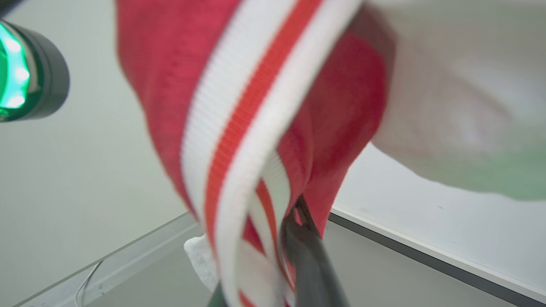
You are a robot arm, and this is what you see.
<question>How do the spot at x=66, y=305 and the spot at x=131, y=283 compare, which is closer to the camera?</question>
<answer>spot at x=66, y=305</answer>
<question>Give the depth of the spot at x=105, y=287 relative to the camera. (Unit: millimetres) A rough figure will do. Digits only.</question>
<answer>659</answer>
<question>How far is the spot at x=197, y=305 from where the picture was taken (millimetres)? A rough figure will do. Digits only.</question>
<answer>608</answer>
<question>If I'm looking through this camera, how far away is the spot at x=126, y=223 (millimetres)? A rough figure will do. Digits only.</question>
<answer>682</answer>
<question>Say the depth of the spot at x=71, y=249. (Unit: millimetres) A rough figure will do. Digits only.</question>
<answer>598</answer>
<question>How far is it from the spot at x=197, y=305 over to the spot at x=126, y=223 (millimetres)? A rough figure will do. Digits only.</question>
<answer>304</answer>
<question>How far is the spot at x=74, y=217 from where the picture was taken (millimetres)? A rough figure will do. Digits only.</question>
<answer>593</answer>
